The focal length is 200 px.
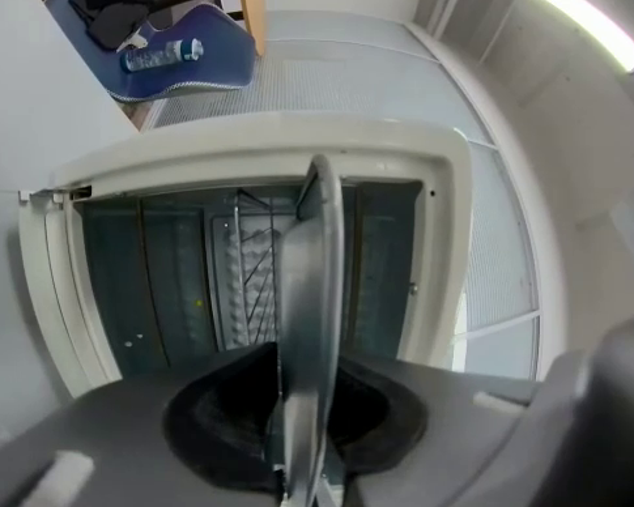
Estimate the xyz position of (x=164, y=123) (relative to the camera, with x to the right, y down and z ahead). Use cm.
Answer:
(-85.0, -76.1, 78.7)

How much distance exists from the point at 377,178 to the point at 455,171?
3.9cm

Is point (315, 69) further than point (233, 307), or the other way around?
point (315, 69)

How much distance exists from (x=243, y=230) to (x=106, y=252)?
0.213 m

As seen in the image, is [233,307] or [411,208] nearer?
[411,208]

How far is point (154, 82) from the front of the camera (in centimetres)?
30.4

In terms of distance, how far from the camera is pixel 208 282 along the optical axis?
0.290m

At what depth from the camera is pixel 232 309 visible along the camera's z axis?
1.095ft

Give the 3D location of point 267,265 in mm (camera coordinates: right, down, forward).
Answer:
(-84, 22, 326)

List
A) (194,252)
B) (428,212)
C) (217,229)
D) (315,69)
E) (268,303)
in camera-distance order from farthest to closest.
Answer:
1. (315,69)
2. (268,303)
3. (217,229)
4. (194,252)
5. (428,212)

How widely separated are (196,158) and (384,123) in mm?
82

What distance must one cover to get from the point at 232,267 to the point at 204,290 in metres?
0.062

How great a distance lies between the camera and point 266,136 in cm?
7.0

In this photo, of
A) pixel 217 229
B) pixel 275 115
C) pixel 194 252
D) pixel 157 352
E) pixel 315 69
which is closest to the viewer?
pixel 275 115

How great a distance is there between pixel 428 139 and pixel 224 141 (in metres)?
0.089

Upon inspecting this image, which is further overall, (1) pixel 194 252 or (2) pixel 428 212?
(1) pixel 194 252

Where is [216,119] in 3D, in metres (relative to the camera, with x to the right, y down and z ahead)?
(-0.040, -0.056, 0.065)

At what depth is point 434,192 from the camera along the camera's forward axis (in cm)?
9.1

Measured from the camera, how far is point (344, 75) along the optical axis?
33.88 inches

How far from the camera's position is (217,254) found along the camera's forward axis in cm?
30.7

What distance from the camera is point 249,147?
0.070 metres

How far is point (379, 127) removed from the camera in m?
0.075

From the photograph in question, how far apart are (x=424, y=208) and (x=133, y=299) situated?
0.235 m
